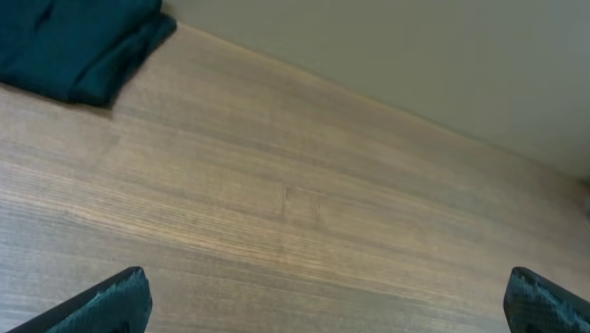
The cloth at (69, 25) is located 42.5 cm from the end effector's fingertips.
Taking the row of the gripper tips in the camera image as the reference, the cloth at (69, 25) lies above it.
